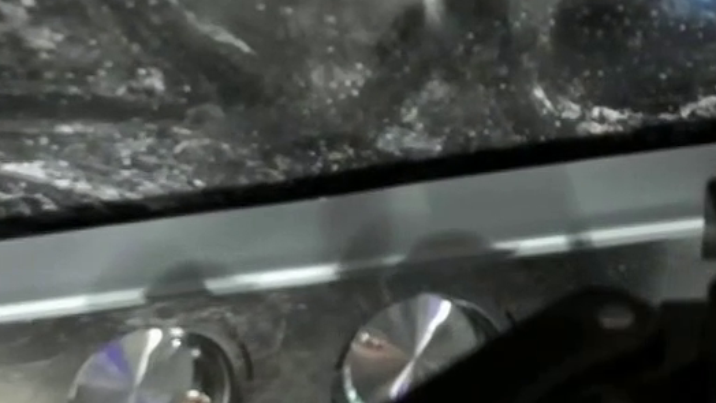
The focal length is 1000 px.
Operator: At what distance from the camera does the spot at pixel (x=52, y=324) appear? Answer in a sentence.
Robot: Measured from the camera, the spot at pixel (x=52, y=324) is 0.242 m away.
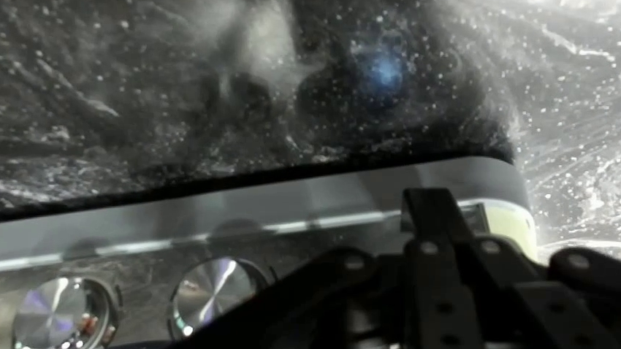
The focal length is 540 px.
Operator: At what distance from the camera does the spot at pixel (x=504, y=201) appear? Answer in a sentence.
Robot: Measured from the camera, the spot at pixel (x=504, y=201) is 0.183 m away.
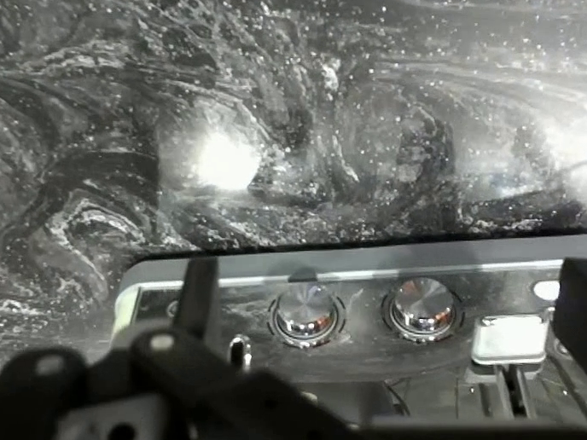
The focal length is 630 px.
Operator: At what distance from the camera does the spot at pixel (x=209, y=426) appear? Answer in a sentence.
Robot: Measured from the camera, the spot at pixel (x=209, y=426) is 0.094 m away.
